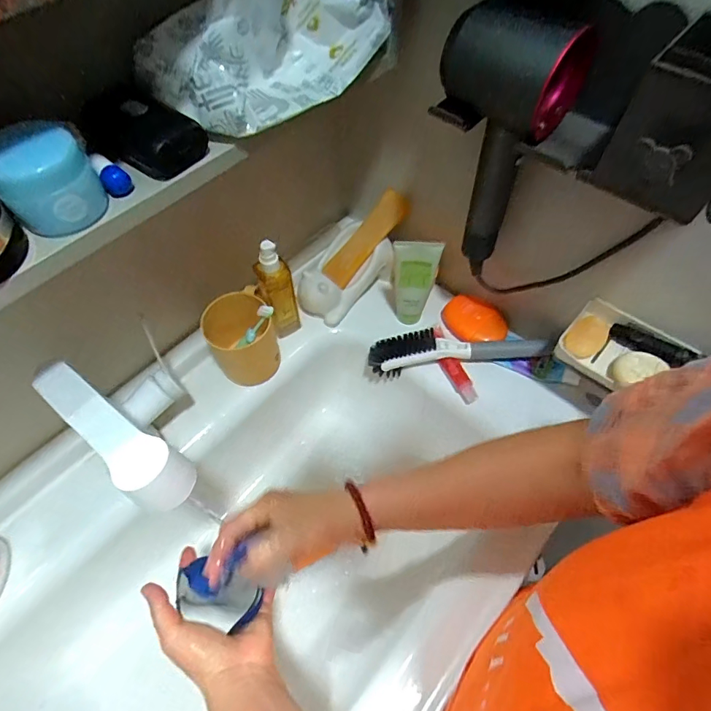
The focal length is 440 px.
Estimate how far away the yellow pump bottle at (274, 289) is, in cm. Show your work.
Edges: (265, 239), (284, 337)
True size ≈ 13.0 cm
Size in the image = sqrt((284 - 265)^2 + (337 - 239)^2) = 100 px
Distance = focal length * true size / size in the image = 440 * 13.0 / 100 = 57.2 cm
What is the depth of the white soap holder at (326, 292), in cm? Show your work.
Edges: (388, 238), (313, 316)
True size ≈ 16.0 cm
Size in the image = sqrt((388 - 313)^2 + (316 - 238)^2) = 108 px
Distance = focal length * true size / size in the image = 440 * 16.0 / 108 = 65.2 cm
